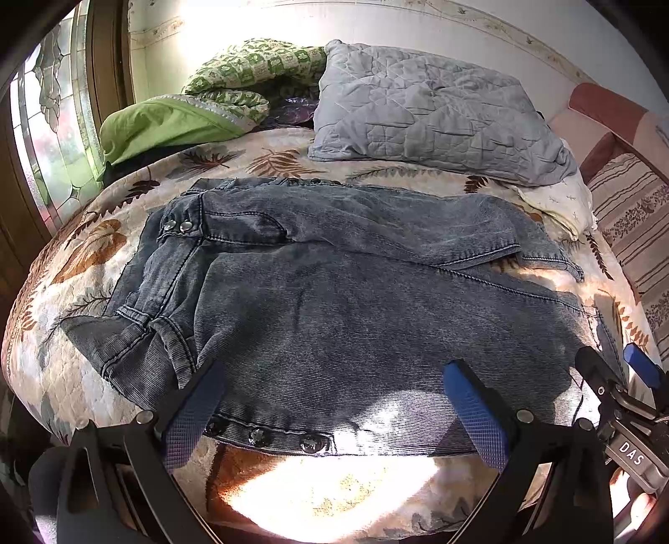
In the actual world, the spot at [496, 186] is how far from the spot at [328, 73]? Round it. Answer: Around 19 in.
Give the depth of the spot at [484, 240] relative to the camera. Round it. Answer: Around 10 in.
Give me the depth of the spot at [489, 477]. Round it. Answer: Around 5 in.
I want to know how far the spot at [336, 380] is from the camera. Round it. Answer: Around 7 in.
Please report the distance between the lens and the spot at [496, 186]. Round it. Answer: Around 18 in.
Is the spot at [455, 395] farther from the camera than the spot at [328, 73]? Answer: No.
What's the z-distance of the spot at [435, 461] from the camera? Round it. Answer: Around 5 in.
